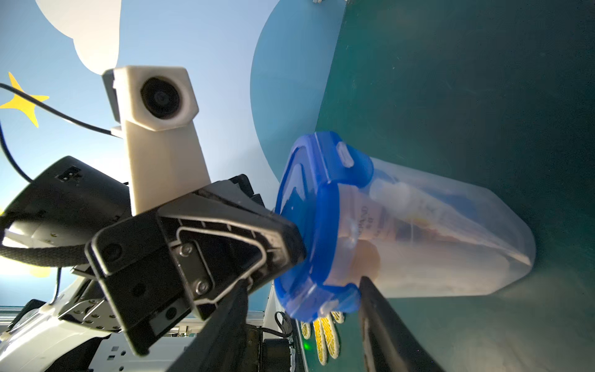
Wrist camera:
The camera is separated from the blue lid at (317, 222) by 86 mm.
